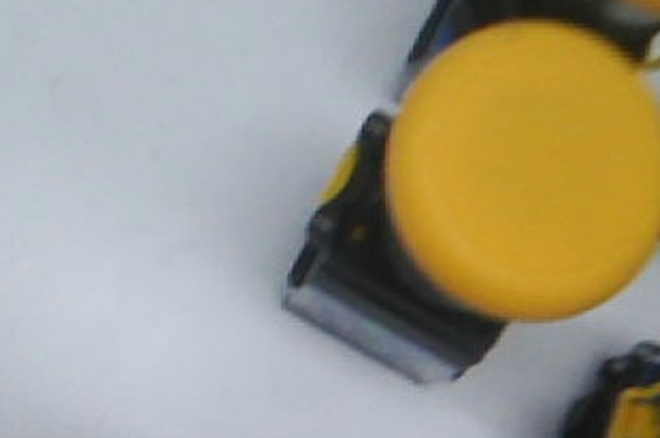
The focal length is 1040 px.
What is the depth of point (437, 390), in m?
0.207
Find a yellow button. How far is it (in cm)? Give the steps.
Pixel: (531, 149)
Endpoints: (531, 22), (531, 317)
Apparent size = 317 - 22 = 295 px
Actual size ≈ 3.9 cm
Distance from the camera = focal length · actual size / apparent size = 1040 · 3.9 / 295 = 13.7 cm
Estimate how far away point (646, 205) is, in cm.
13.5
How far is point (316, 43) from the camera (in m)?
0.211
